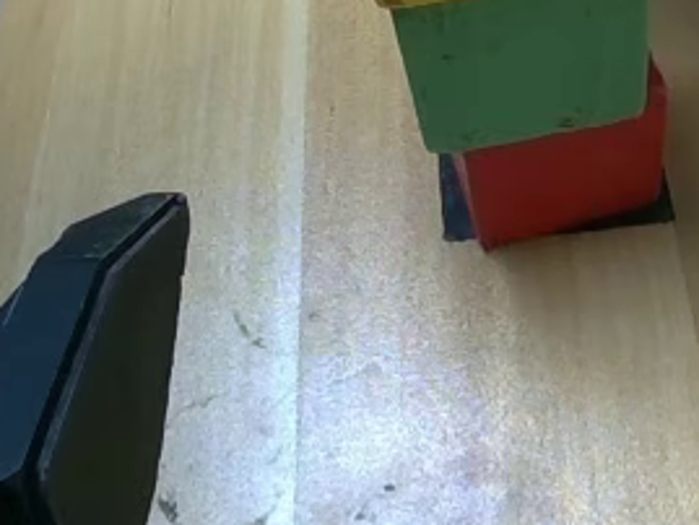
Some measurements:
Which object lies further away from the lens, the red block near x=570, y=167 or the green block near x=528, y=55?
(A) the red block
(B) the green block
A

Camera distance of the spot at x=601, y=404?
(A) 20 centimeters
(B) 37 centimeters
A

farther from camera: the spot at x=658, y=193 than the spot at x=35, y=170?
(A) Yes
(B) No
B

Is the camera closer to the spot at x=58, y=58 than to the spot at x=476, y=310?
(A) No
(B) Yes
A

Pick the farther one: the spot at x=328, y=14 or the spot at x=622, y=159.
(A) the spot at x=328, y=14
(B) the spot at x=622, y=159
A

What's the spatial distance between the red block near x=570, y=167 and the spot at x=601, y=404?
(A) 5 centimeters
(B) 1 centimeter
(C) 3 centimeters
A

